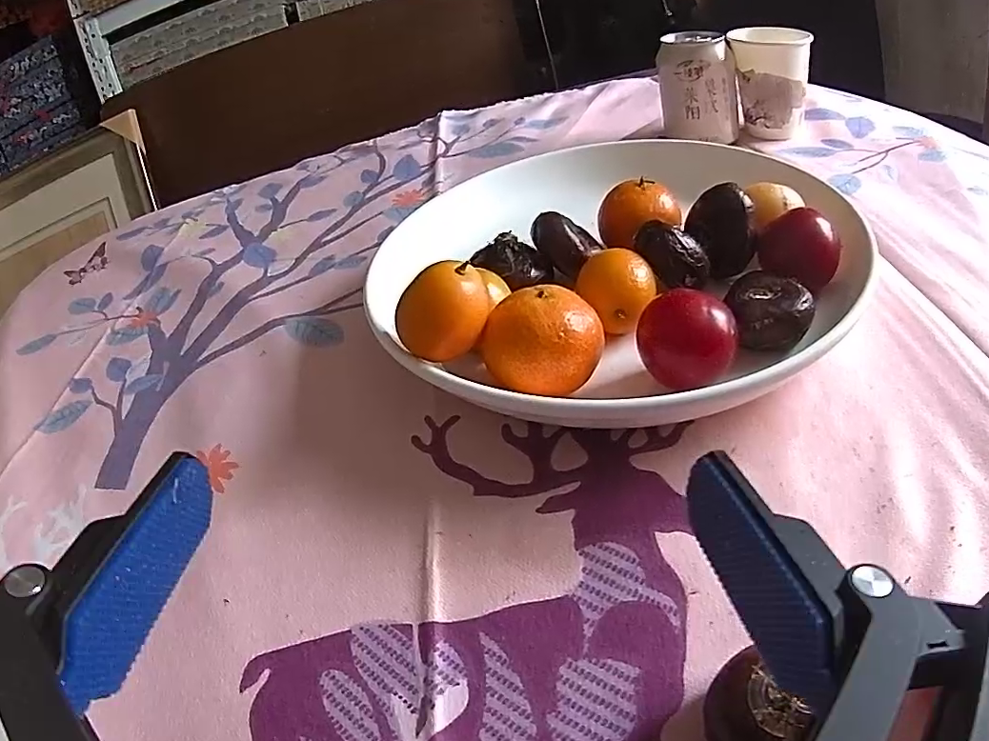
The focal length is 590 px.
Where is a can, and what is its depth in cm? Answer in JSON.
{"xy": [696, 75], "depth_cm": 39.7}
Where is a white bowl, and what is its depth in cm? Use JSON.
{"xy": [453, 226], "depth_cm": 35.4}
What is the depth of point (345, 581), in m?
0.186
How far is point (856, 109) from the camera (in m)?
0.413
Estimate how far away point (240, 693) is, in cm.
15.0
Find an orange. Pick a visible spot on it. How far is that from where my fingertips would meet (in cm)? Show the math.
Where the fingertips would meet: at (446, 449), depth ≈ 13.1 cm
Orange: at (542, 342), depth ≈ 20.7 cm
Forward = object depth − fingertip depth = 20.7 − 13.1 = 7.6 cm
Right of the fingertips ≈ 3.4 cm
Down from the fingertips ≈ -1.8 cm
Total distance = √(forward² + right² + down²) = √(7.6² + 3.4² + (-1.8)²) = 8.5 cm
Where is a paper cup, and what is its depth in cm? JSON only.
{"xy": [770, 53], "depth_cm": 37.1}
